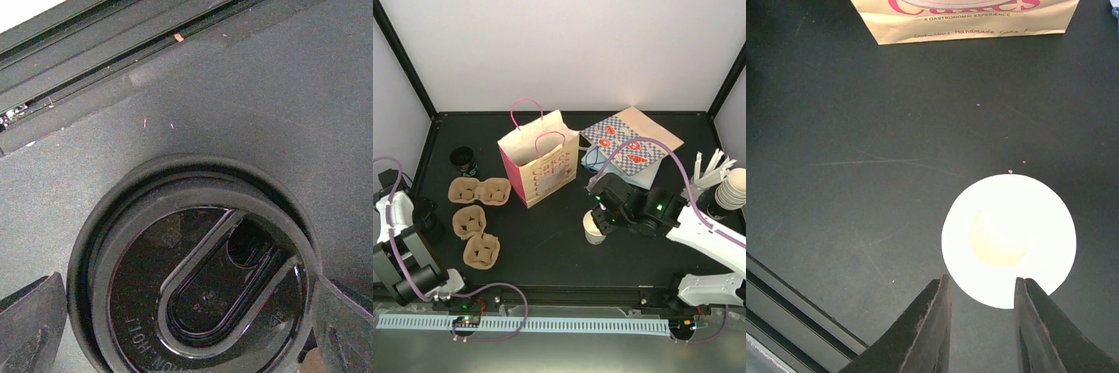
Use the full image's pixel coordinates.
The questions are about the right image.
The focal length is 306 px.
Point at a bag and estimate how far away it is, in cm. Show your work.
Pixel: (962, 15)
Opposite edges: (863, 22), (1069, 22)
Apparent span = 1069 - 863 = 206 px
Physical span ≈ 20.9 cm
Distance from the camera = focal length · physical span / apparent span = 306 · 20.9 / 206 = 31.0 cm
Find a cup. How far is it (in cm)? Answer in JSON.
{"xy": [1009, 233], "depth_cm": 30.4}
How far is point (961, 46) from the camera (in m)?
0.34
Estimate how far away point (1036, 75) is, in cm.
33.0
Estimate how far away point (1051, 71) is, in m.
0.33
